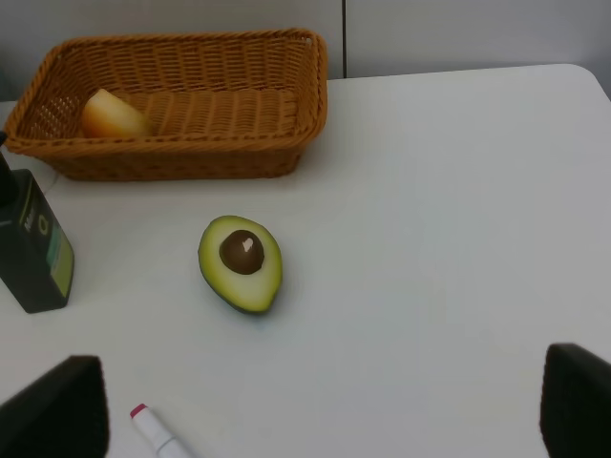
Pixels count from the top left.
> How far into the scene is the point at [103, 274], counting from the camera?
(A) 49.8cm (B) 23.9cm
A
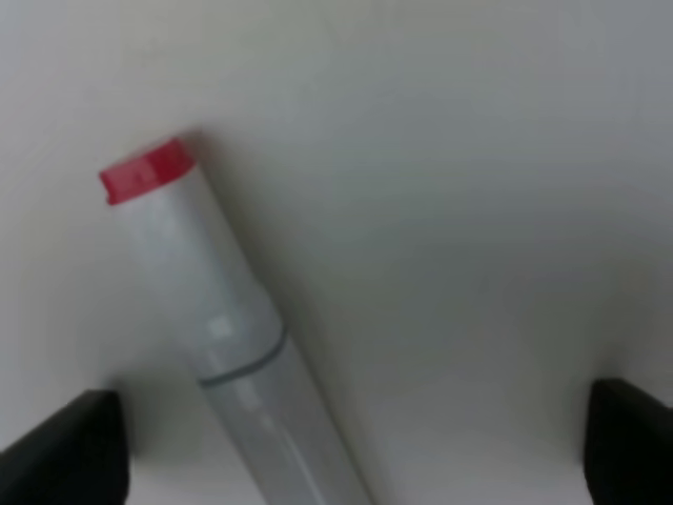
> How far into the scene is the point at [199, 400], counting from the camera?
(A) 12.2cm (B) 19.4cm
A
